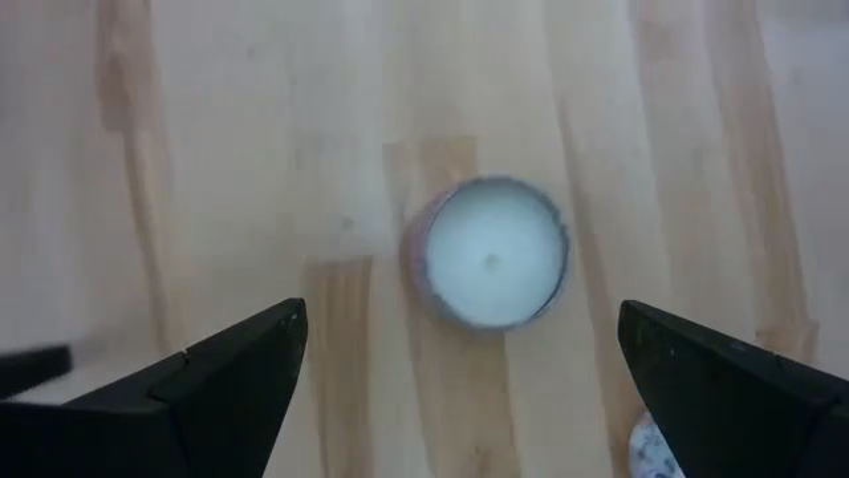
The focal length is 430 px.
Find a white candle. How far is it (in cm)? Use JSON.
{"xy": [492, 252], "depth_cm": 15.9}
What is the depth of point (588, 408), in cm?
19.9
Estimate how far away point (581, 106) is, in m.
0.20
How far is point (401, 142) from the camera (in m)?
0.19
